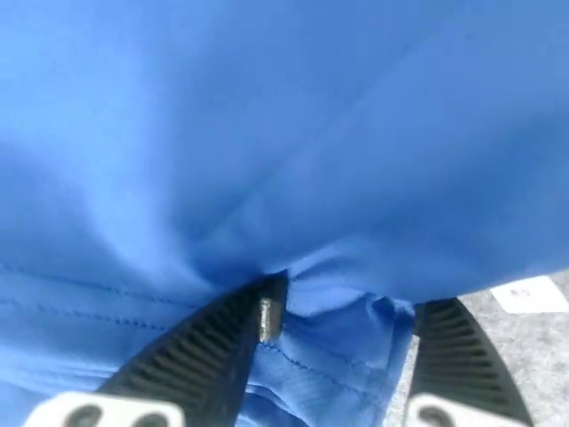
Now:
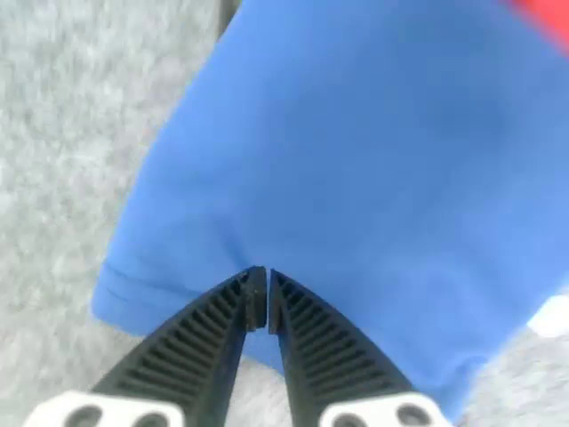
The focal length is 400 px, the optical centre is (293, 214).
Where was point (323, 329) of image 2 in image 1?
on the gripper
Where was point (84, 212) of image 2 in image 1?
out of view
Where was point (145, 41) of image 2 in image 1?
out of view
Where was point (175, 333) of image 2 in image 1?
on the gripper
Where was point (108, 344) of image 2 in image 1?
out of view
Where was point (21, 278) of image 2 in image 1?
out of view
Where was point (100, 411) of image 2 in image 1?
on the gripper
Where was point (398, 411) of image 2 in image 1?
on the gripper
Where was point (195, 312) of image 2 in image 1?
on the gripper
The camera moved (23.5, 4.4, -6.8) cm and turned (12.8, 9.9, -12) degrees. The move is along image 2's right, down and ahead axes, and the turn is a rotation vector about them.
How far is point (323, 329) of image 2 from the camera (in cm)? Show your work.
In image 1: it moves with the camera, so can't triangulate
Estimated depth ≈ 10.2 cm
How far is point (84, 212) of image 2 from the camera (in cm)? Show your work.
In image 1: out of view, so can't triangulate
Estimated depth ≈ 18.7 cm
